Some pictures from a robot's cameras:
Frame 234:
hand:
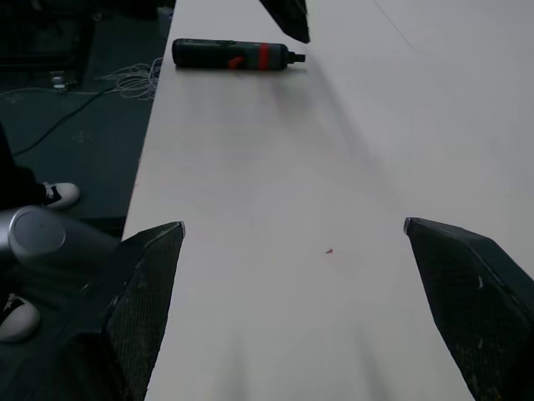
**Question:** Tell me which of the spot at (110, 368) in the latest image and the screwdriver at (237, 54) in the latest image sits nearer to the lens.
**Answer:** the spot at (110, 368) in the latest image

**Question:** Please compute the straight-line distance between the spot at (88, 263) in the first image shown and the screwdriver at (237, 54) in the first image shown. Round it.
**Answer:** 33 centimeters

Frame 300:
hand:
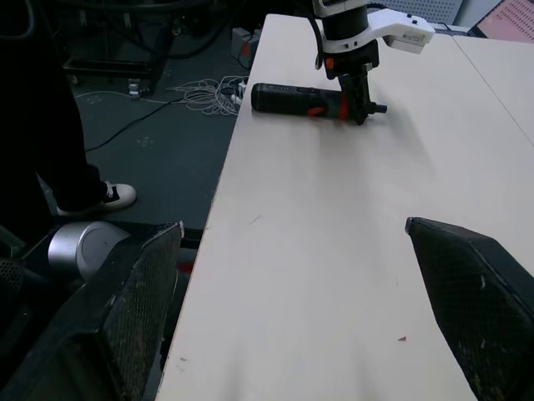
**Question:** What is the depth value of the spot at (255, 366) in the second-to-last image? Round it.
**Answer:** 20 centimeters

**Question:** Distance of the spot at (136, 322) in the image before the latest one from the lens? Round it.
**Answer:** 7 centimeters

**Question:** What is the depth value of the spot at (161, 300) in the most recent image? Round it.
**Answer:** 8 centimeters

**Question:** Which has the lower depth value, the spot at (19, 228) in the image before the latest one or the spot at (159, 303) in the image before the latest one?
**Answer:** the spot at (159, 303) in the image before the latest one

